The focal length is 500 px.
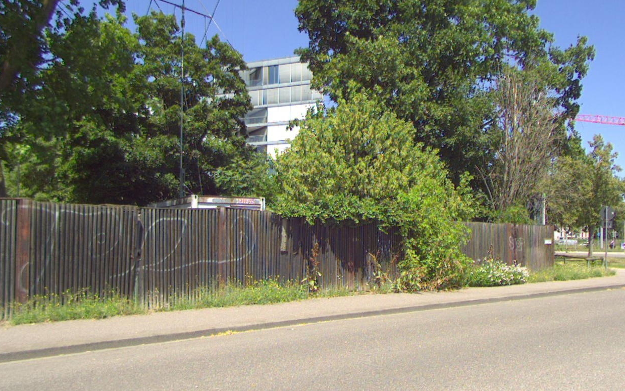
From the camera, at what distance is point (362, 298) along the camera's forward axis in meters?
11.5

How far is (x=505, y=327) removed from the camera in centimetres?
838

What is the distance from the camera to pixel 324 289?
12367 mm

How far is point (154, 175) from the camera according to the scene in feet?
96.2

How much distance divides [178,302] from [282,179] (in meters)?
11.1

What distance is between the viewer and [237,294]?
1079 cm

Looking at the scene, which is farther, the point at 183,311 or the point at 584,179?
the point at 584,179

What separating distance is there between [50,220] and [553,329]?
29.1 feet

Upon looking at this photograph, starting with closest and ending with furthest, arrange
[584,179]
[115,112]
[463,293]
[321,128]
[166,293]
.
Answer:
[166,293]
[463,293]
[321,128]
[115,112]
[584,179]

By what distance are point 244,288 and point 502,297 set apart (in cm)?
676

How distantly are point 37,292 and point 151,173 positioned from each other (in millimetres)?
19779

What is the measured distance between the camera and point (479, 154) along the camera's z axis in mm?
23160

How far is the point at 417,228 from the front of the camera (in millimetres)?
15221

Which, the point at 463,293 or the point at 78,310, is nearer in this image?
the point at 78,310

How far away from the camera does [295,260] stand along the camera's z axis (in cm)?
1223

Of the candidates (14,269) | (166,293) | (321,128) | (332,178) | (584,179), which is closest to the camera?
(14,269)

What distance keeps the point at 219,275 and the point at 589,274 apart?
16149 millimetres

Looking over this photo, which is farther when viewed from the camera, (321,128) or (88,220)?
(321,128)

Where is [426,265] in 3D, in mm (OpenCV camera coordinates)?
(3337, 1994, 14750)

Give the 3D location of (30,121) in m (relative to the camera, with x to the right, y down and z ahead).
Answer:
(-8.28, -2.09, 14.29)

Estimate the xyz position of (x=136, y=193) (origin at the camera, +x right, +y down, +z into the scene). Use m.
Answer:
(-11.03, -0.15, 30.64)

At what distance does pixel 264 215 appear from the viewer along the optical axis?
460 inches

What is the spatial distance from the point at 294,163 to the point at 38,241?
33.1 ft
